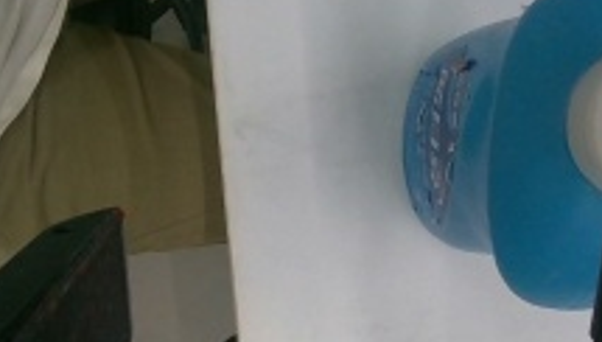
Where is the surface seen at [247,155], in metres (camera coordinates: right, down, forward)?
(-0.027, -0.008, 0.312)

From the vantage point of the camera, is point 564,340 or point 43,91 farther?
point 43,91

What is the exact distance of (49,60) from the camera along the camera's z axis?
41.9 cm

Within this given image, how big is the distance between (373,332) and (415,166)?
9.7cm

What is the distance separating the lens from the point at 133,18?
0.51 metres

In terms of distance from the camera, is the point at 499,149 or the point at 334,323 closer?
the point at 499,149

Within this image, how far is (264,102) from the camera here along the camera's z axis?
31.0 centimetres

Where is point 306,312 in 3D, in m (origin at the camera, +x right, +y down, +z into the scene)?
(0.003, 0.074, 0.313)

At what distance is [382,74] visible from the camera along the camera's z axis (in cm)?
30.8

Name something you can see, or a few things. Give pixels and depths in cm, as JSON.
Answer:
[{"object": "bottle", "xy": [519, 152], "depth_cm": 14.1}]

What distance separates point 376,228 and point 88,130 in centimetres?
21.3

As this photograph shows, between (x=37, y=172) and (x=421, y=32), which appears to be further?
(x=37, y=172)

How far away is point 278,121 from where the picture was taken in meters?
0.31

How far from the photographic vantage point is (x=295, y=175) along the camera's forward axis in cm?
31.1

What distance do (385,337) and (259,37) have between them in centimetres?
16.6

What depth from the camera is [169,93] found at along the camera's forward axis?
453 mm

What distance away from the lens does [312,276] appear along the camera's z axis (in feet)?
1.02

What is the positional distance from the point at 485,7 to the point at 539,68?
17.6 centimetres
